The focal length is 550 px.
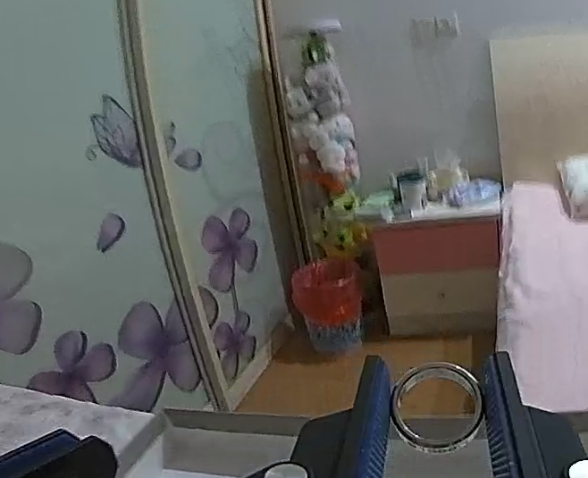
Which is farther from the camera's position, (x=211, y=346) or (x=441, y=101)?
(x=441, y=101)

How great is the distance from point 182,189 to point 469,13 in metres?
1.224

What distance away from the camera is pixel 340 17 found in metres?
2.080

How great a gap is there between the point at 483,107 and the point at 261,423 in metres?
1.891

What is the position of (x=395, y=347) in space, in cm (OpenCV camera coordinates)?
(35.3, 38.6, 191.8)

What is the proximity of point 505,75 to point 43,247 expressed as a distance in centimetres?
161.5

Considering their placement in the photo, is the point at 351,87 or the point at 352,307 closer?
the point at 352,307

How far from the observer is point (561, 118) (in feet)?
5.872

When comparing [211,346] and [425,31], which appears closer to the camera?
[211,346]

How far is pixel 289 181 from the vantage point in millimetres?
2300

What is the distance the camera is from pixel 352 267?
6.684 ft

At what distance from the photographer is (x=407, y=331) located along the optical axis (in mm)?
1974

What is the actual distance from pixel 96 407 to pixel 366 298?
1724 millimetres

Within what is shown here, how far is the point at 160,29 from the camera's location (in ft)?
5.108

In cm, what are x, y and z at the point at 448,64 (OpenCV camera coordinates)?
(56.6, -66.8, 197.0)

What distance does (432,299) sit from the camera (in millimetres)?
1895

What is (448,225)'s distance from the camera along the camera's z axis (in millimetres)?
1790
